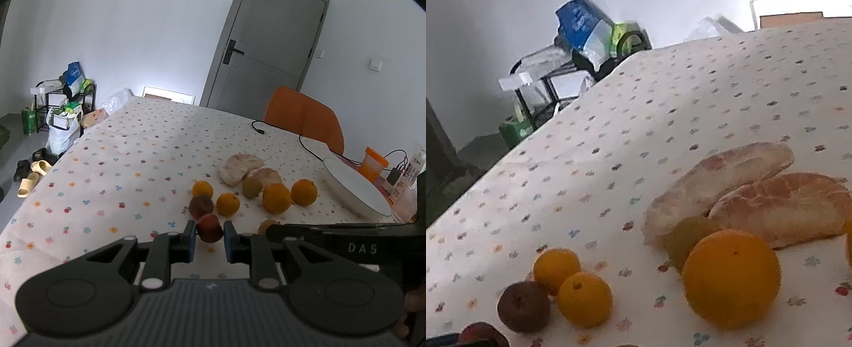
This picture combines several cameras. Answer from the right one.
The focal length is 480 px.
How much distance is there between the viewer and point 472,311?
0.254m

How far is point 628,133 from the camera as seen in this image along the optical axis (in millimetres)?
392

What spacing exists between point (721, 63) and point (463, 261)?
31.7 centimetres

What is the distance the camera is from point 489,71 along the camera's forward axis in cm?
247.9

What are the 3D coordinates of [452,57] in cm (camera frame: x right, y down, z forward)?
(-104.3, -69.1, 253.8)

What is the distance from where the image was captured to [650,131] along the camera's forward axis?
383mm

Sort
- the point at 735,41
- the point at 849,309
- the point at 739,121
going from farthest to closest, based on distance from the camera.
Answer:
the point at 735,41 > the point at 739,121 > the point at 849,309

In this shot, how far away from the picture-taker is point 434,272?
306mm

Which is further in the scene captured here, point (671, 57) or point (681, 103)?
point (671, 57)

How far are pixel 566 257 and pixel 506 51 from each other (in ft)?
7.605

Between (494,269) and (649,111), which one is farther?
(649,111)

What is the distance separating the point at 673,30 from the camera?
1910 mm

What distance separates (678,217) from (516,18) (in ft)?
7.258

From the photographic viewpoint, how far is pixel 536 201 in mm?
345

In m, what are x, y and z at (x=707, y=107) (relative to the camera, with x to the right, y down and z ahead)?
(0.056, -0.054, 0.388)

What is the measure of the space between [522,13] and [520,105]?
1.504ft

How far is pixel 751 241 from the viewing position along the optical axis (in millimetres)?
179

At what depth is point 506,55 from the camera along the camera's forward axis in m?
2.369

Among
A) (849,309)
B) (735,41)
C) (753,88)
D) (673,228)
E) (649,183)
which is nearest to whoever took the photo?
(849,309)

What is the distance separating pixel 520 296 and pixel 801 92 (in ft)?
0.840

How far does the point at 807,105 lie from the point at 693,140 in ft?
0.288

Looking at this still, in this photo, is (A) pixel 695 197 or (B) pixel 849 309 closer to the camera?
(B) pixel 849 309

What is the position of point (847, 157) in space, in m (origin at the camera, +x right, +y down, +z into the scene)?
(0.122, -0.012, 0.263)
